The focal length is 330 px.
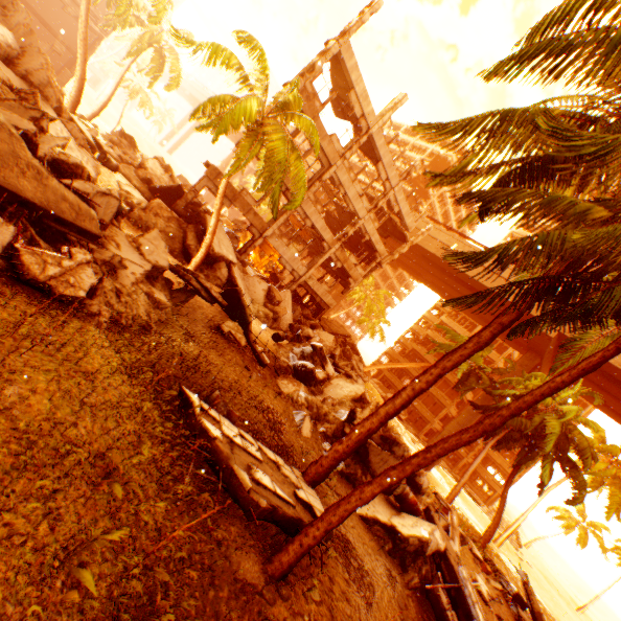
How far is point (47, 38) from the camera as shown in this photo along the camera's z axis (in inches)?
1332

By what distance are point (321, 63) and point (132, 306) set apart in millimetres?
15533

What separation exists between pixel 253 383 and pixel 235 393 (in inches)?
77.5

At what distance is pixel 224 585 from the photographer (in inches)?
175

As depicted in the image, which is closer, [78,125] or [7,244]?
[7,244]

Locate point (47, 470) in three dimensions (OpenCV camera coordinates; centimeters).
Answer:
(-249, 152, 322)

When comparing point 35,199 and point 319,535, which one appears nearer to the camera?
point 319,535

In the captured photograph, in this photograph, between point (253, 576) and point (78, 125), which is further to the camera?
point (78, 125)

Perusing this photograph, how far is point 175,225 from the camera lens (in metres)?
16.4

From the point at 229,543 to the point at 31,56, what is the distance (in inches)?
637

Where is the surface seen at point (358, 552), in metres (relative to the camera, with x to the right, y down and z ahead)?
(1.11, 5.64, 7.74)

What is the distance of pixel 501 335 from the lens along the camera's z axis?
3883 cm

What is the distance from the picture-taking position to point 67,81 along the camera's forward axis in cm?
2913

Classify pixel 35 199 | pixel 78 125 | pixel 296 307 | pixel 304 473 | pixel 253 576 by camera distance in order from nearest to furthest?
pixel 253 576, pixel 35 199, pixel 304 473, pixel 78 125, pixel 296 307

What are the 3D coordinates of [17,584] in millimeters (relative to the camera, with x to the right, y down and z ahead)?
(-2108, 1975, 2438)

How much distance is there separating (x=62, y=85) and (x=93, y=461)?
37.9 meters

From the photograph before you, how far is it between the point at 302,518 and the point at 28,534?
4.35m

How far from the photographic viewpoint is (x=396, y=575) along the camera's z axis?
8402mm

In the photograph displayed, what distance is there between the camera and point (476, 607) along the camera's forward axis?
26.5 ft

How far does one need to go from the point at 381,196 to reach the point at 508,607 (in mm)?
23899

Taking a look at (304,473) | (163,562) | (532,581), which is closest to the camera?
(163,562)

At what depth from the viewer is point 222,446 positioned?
6088 millimetres

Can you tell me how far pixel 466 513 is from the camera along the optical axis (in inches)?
1203
